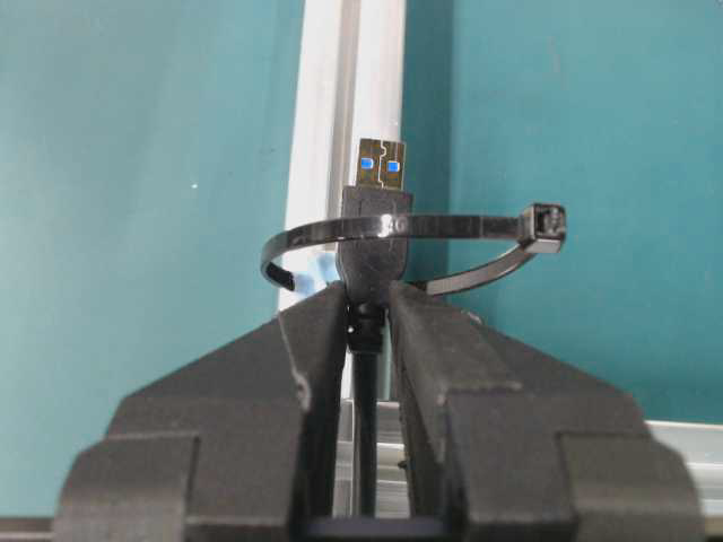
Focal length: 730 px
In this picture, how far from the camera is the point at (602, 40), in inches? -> Roughly 10.0 inches
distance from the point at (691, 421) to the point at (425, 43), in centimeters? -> Roughly 14.7 centimeters
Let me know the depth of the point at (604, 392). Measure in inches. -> Roughly 3.2 inches
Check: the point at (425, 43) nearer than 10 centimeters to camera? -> No
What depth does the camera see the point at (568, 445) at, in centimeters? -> Roughly 7.3 centimeters
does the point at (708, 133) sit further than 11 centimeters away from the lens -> Yes
